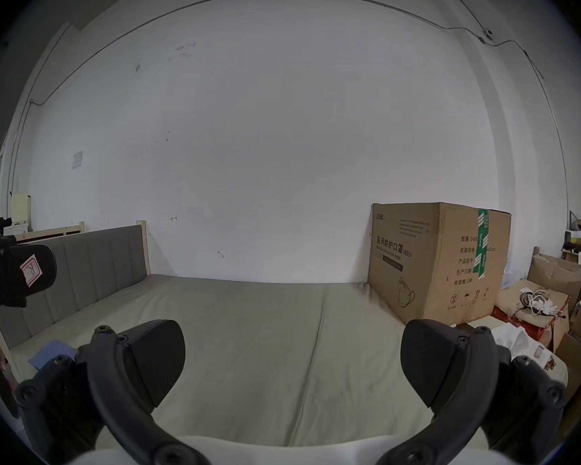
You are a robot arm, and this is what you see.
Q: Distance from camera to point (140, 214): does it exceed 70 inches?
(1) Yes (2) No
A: (2) No
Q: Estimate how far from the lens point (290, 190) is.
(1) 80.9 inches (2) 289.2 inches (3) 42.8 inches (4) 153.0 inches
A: (3) 42.8 inches
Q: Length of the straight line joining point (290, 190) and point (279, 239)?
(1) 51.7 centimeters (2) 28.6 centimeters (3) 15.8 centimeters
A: (2) 28.6 centimeters
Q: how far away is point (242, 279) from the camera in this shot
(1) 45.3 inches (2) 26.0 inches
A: (1) 45.3 inches
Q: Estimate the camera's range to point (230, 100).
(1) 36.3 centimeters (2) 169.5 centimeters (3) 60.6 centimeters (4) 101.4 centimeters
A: (4) 101.4 centimeters
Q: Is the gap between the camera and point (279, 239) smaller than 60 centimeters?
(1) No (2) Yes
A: (1) No
